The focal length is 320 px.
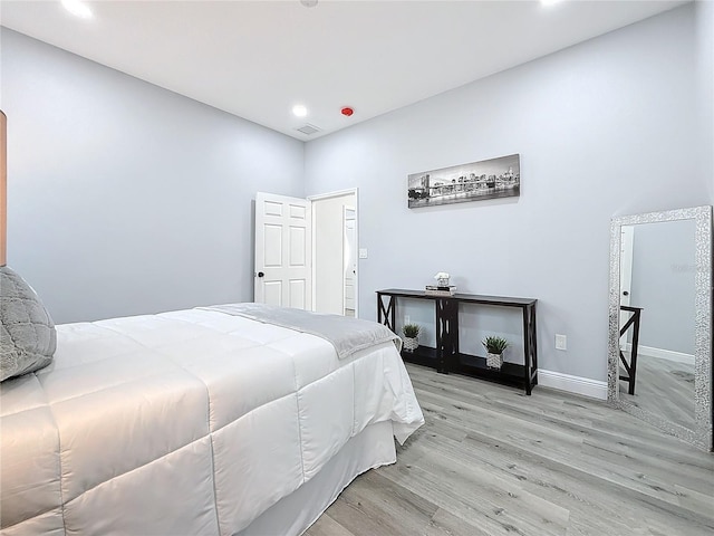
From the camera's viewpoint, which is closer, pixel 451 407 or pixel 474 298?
pixel 451 407

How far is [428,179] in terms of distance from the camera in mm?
3475

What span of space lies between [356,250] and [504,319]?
192cm

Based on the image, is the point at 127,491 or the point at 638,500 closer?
the point at 127,491

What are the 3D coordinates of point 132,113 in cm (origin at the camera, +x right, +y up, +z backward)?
(-213, 146, -304)

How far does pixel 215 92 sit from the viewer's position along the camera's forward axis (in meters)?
3.31

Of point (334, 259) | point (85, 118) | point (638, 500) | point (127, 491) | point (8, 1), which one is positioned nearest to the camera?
point (127, 491)

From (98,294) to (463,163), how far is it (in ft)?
11.9

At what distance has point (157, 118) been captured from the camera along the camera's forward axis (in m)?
3.21

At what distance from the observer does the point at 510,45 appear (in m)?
2.63

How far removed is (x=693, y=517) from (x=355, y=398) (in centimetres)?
151

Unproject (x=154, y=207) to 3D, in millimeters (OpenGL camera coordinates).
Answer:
(-2016, 605, -3189)

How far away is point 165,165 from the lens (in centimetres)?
326

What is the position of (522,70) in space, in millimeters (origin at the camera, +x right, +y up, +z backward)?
(1495, 1777, -2891)

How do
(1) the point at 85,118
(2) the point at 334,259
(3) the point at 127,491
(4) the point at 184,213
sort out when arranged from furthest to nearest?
(2) the point at 334,259 → (4) the point at 184,213 → (1) the point at 85,118 → (3) the point at 127,491

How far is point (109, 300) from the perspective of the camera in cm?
291

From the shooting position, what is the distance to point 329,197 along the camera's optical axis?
14.6 ft

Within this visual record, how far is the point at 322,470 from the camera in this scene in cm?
138

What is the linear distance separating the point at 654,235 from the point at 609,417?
131cm

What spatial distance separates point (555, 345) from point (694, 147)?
5.57 feet

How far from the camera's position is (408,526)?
1.31 m

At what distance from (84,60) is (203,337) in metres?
2.98

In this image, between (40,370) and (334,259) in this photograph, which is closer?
(40,370)
